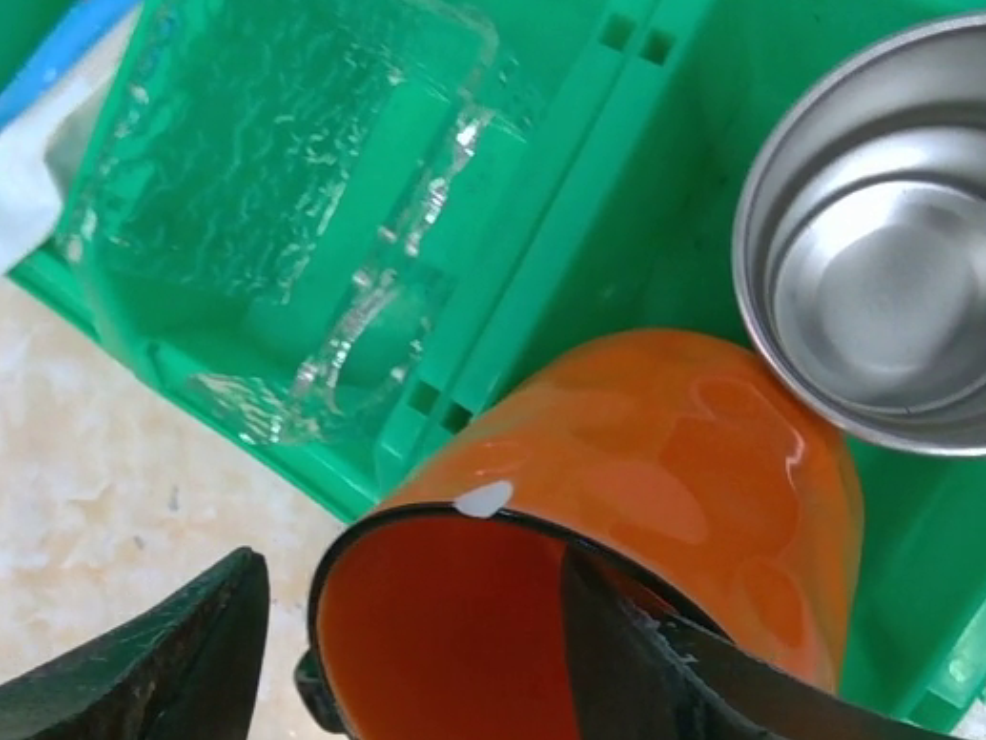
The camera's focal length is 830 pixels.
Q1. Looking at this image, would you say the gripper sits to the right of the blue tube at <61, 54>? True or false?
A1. True

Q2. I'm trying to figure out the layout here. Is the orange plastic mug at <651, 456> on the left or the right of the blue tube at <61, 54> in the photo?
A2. right

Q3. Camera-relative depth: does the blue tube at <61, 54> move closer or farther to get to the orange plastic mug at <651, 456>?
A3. closer

